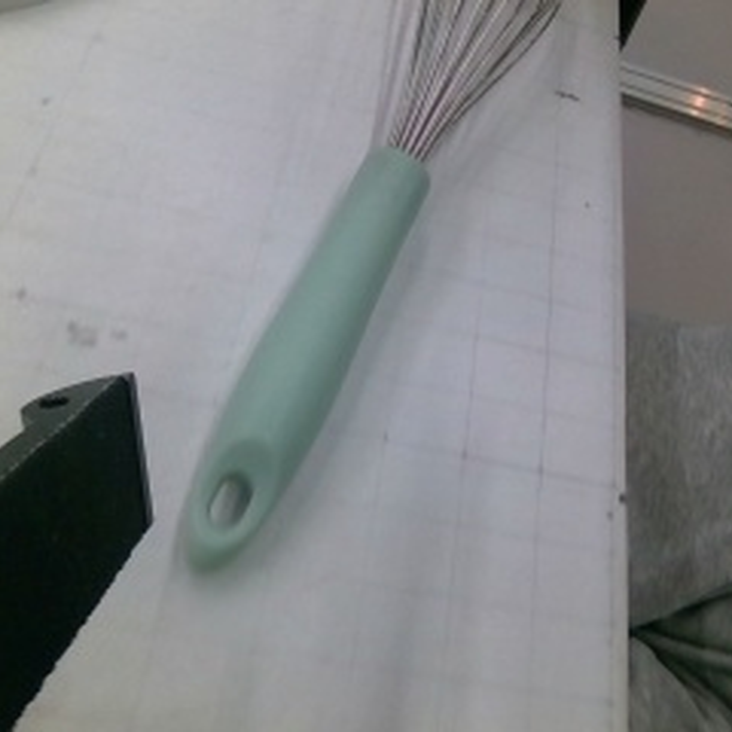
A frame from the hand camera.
In standard pixel coordinates, does the whisk at column 474, row 35 have a larger x-coordinate than the pale green handle at column 285, row 388?
yes
If the image is revealed gradually from the bottom up, which of the whisk at column 474, row 35 or the pale green handle at column 285, row 388 appears last?
the whisk
Drawing a vertical line through the pale green handle at column 285, row 388, how many of the whisk at column 474, row 35 and the pale green handle at column 285, row 388 lie strictly to its right in the picture: none or one?
one
